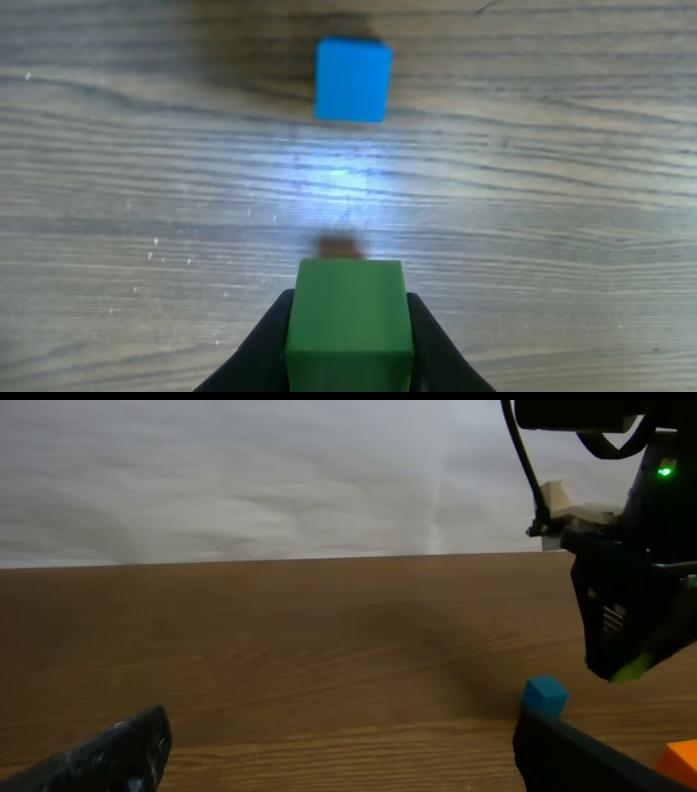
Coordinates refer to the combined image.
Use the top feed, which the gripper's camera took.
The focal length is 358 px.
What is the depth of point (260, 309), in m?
0.212
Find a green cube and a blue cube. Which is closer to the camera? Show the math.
Green cube: pixel (348, 338), depth ~ 7.2 cm
Blue cube: pixel (353, 79), depth ~ 12.6 cm
Compare the depths: 7.2 < 12.6
Closer to the camera: green cube
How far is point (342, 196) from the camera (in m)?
0.179
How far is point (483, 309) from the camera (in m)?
0.220
